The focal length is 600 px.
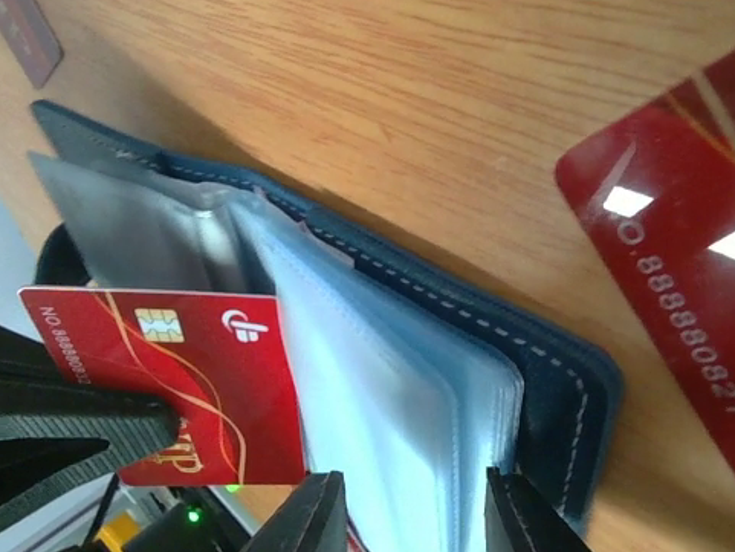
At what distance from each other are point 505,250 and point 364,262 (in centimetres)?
2.8

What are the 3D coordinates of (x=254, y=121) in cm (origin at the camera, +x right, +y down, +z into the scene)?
(-2.0, -2.8, 11.0)

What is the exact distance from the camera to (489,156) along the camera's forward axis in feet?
0.229

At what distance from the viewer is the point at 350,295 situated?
9.8cm

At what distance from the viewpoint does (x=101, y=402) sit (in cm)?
14.5

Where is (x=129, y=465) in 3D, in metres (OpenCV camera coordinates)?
(-0.061, 0.049, 0.157)

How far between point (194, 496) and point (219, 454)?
1.048 ft

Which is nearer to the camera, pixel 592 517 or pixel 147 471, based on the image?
pixel 592 517

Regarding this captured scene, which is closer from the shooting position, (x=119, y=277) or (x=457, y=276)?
(x=457, y=276)

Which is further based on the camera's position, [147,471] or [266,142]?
[147,471]

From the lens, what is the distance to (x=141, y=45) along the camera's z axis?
13.0 cm

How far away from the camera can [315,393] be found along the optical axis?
0.433ft

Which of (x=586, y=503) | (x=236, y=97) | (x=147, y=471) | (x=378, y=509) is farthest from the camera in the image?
(x=147, y=471)

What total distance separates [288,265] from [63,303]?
0.052 meters

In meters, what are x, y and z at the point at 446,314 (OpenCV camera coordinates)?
(0.012, 0.006, 0.088)

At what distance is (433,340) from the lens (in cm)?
8.7

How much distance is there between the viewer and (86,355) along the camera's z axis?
14.0cm

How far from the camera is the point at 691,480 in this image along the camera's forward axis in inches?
2.79

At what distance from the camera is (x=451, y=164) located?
0.076 meters

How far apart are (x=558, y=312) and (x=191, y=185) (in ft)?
0.265

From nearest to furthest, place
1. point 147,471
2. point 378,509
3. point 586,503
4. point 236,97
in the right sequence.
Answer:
point 586,503 → point 236,97 → point 378,509 → point 147,471

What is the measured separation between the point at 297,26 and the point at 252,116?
2.7 cm
